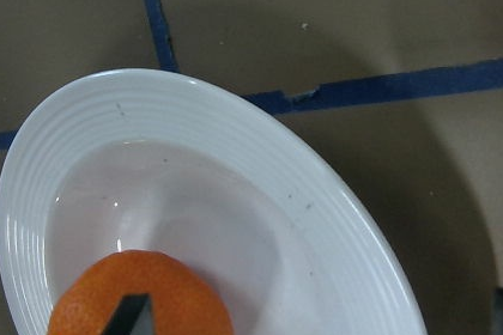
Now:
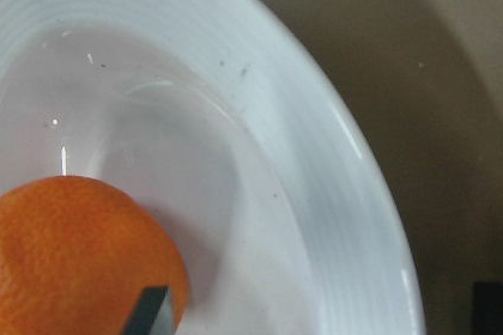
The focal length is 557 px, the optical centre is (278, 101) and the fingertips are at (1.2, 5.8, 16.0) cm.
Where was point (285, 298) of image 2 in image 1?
out of view
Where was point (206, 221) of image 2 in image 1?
[248, 284]
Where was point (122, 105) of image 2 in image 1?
[175, 188]
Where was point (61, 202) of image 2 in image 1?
[141, 281]
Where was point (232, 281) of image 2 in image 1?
[268, 331]
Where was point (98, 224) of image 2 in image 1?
[174, 299]
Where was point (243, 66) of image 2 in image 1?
[308, 202]
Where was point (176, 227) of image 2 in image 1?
[220, 286]
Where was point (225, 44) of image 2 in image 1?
[293, 183]
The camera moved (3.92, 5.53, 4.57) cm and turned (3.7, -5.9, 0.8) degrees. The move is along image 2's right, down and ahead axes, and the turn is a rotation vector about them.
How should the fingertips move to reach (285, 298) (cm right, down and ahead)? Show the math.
Same point in image 1: out of view, so can't triangulate
Depth by eye ≈ 18.1 cm
Right of the camera = (x - centre x) × depth / focal length = (285 - 278) × 18.1 / 557 = 0.2 cm
Down from the camera = (y - centre y) × depth / focal length = (298 - 101) × 18.1 / 557 = 6.4 cm
Offset = (right, down, depth) - fingertips = (0.2, 6.4, 18.1) - (1.2, 5.8, 16.0) = (-1.0, 0.6, 2.1) cm
Would the fingertips close on that exact spot? no
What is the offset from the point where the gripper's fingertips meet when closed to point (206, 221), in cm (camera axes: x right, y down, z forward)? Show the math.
Same point in image 1: (248, 284)
Lens distortion: small
With the camera's turn undone = (248, 284) rotated by (-3.7, 5.9, -0.8) degrees = (308, 325)
Shift in y = 325 - 221 = 104 px
Pixels from centre = 325 - 101 = 224 px
Depth = (focal length × move down - pixels from centre × move ahead) / shift = (557 × 5.53 - 224 × 4.57) / 104 = (3080.21 - 1023.68) / 104 = 2056.53 / 104 = 19.8 cm
Right of the camera = (x - centre x) × depth / focal length = (206 - 278) × 19.8 / 557 = -2.6 cm
Down from the camera = (y - centre y) × depth / focal length = (221 - 101) × 19.8 / 557 = 4.3 cm
Offset = (right, down, depth) - fingertips = (-2.6, 4.3, 19.8) - (1.2, 5.8, 16.0) = (-3.8, -1.5, 3.8) cm
Would the fingertips close on that exact spot? no
